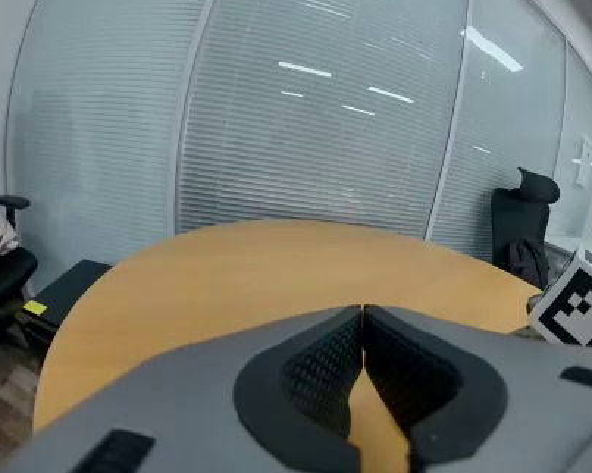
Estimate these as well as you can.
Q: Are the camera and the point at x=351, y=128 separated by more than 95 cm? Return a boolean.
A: False
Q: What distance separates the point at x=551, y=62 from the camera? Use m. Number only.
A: 0.517
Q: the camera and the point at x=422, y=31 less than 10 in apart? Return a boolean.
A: False
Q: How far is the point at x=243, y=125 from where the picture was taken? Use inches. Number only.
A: 29.0
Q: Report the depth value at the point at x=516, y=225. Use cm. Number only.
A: 79.5
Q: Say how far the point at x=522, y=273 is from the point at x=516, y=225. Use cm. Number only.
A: 29.2
